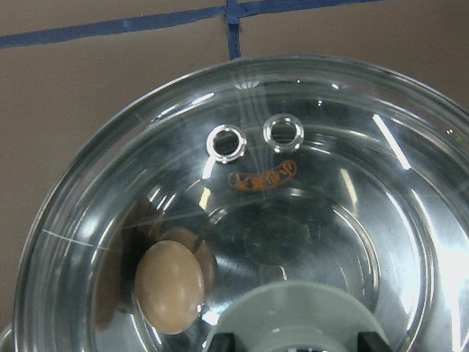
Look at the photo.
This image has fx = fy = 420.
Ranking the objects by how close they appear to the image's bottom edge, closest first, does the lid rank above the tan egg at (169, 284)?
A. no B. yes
A. no
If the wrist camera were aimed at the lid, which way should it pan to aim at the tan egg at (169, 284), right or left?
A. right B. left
B. left
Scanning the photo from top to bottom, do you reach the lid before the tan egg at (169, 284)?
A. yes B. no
A. yes
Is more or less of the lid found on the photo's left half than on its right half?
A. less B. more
A. less
